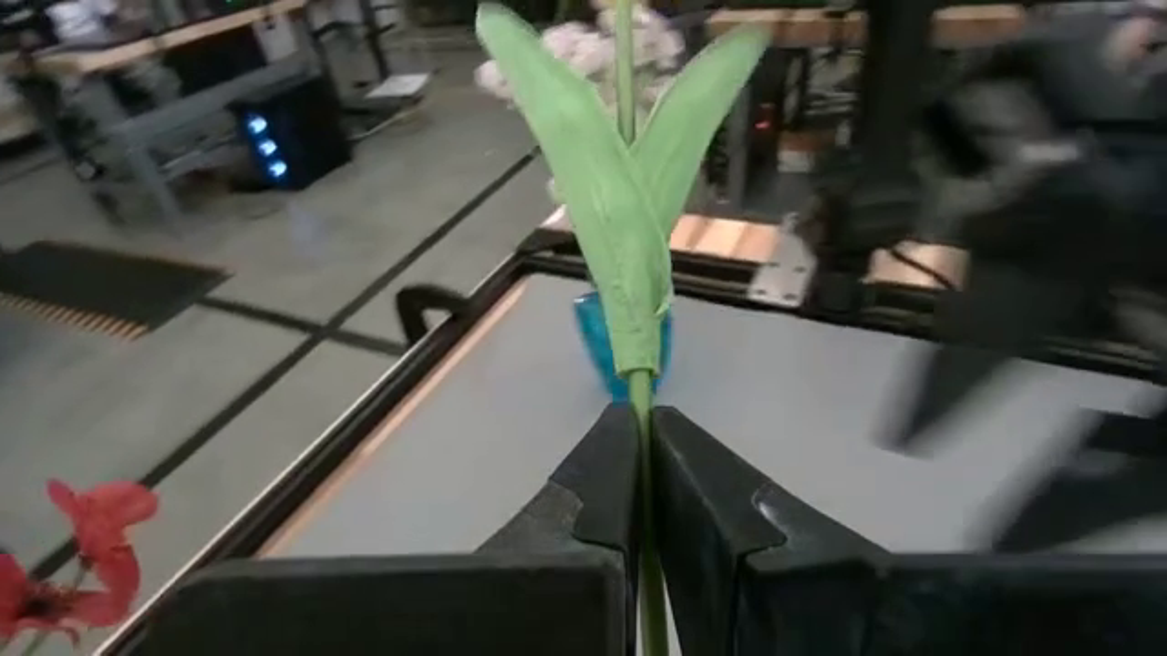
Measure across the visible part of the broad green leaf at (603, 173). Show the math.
True span: about 1.5 cm
Endpoints: (559, 192), (632, 162)
Apparent span = sqrt((632 - 559)^2 + (192 - 162)^2) = 79 px
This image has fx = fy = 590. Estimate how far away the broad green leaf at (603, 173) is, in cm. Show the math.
Distance = focal length * true span / apparent span = 590 * 1.5 / 79 = 11.2 cm
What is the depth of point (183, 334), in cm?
229.3
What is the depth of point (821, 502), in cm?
43.4
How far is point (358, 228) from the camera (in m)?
2.818
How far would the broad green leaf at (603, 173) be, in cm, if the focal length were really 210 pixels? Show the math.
Distance = focal length * true span / apparent span = 210 * 1.5 / 79 = 4.0 cm
